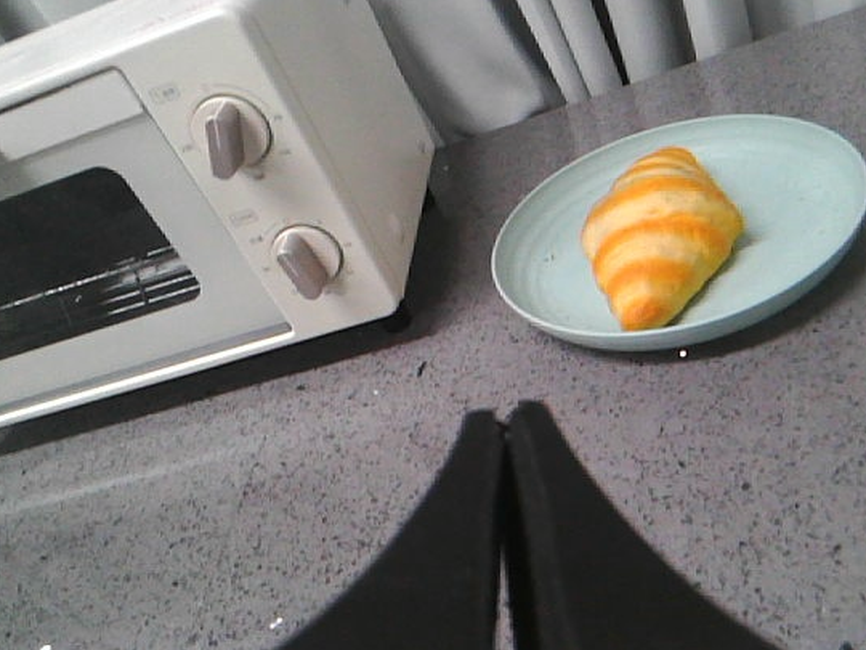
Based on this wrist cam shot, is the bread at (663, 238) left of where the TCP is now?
nope
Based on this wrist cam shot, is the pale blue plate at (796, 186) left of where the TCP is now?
nope
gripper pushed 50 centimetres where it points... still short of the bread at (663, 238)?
nope
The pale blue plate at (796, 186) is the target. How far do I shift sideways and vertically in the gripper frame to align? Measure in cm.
right by 16.0 centimetres; down by 4.7 centimetres
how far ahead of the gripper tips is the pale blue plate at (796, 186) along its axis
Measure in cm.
31.5 centimetres
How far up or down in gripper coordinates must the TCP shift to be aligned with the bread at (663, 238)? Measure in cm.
down by 5.7 centimetres
